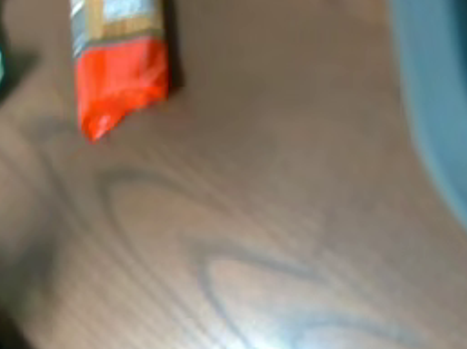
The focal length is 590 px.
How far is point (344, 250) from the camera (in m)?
0.426
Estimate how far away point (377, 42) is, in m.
0.439
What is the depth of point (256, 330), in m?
0.439
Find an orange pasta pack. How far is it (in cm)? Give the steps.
Position in the image: (116, 15)
Edge pixels: (73, 27), (162, 21)
Size in pixels = sqrt((162 - 73)^2 + (27 - 21)^2) = 89 px
Physical size ≈ 7.7 cm
Distance = focal length * physical size / size in pixels = 590 * 7.7 / 89 = 51.0 cm
